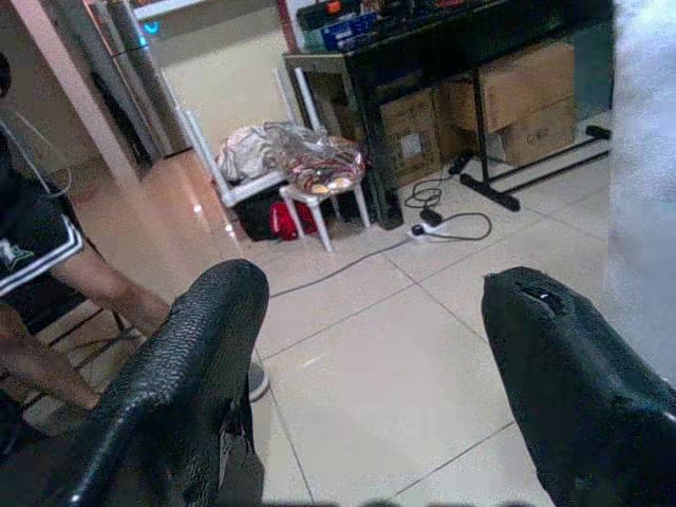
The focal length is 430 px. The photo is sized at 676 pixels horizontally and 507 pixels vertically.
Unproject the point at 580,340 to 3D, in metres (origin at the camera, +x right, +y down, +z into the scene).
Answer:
(0.038, 0.014, 0.068)

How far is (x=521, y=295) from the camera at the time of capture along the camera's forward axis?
76 millimetres

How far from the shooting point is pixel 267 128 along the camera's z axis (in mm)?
1622

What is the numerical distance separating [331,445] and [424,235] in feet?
2.734

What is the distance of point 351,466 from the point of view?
0.948 metres

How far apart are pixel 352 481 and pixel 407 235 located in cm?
91.6

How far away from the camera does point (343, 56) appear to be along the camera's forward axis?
1361 millimetres

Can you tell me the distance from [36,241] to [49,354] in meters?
0.354

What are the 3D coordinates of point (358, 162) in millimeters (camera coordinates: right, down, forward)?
(51, -325, 1539)

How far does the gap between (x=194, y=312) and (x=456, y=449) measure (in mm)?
979

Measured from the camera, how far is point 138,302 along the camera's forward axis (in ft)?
3.445

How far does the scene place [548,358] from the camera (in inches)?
2.86

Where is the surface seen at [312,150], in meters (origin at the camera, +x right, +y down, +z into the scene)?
(-0.110, -0.351, 1.470)

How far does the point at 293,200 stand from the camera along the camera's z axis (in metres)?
1.706

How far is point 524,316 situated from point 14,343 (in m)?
1.293

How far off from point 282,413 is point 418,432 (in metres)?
0.356

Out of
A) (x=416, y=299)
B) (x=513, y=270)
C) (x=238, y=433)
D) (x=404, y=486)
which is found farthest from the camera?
(x=416, y=299)

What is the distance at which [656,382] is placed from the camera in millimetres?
60

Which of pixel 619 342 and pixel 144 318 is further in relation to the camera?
pixel 144 318

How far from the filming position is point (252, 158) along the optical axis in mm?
1765

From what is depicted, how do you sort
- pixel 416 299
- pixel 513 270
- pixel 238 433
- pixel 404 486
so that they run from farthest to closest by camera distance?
pixel 416 299 → pixel 404 486 → pixel 513 270 → pixel 238 433

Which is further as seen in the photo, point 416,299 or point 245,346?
point 416,299

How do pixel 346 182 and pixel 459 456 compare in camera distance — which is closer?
pixel 459 456
